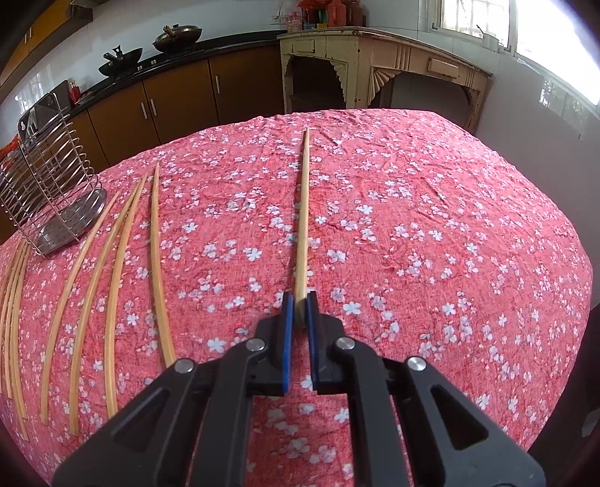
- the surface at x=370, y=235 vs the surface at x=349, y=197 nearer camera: the surface at x=370, y=235
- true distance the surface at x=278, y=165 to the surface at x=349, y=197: 3 inches
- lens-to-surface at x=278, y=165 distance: 9 inches
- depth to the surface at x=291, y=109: 45 inches
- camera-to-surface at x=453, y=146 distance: 11 inches
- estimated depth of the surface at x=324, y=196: 8 inches
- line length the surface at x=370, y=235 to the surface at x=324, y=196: 2 inches
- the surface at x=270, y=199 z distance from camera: 7 inches
